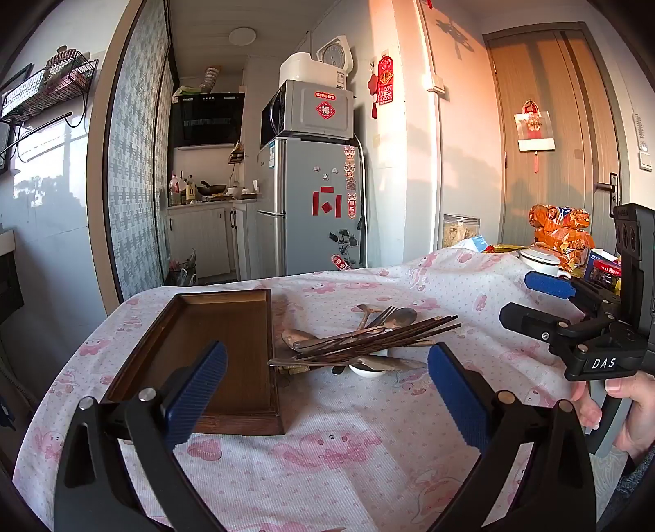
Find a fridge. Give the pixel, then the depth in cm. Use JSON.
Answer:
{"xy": [315, 205], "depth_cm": 100.8}

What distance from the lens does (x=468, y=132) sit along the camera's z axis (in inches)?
38.47

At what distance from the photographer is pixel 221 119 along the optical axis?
201.6 centimetres

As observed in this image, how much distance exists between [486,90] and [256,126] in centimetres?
195.0

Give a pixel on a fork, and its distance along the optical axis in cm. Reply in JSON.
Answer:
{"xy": [379, 317], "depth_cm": 36.6}

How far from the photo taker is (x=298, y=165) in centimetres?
92.8

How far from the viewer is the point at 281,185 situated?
0.925m

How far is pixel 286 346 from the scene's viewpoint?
31.0cm

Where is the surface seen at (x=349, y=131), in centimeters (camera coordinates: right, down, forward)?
(10.7, -60.5, 96.9)

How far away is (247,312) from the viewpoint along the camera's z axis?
37.5cm

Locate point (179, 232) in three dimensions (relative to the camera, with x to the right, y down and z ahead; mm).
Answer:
(-1252, -331, 1891)

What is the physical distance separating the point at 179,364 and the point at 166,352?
36mm

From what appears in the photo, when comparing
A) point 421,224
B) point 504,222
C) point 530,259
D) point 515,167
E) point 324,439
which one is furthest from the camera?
point 504,222

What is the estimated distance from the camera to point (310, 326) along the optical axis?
1.183ft

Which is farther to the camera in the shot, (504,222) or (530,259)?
(504,222)

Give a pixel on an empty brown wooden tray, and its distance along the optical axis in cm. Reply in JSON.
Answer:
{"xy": [240, 334], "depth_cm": 31.7}

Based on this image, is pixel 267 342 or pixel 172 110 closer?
pixel 267 342

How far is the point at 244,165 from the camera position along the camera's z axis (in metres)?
2.106

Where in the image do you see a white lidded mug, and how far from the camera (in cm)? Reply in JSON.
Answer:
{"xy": [540, 260], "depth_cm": 31.6}

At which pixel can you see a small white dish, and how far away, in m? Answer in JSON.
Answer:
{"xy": [367, 372], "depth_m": 0.227}

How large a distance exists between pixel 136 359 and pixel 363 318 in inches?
12.24

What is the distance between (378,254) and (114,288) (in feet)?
3.578
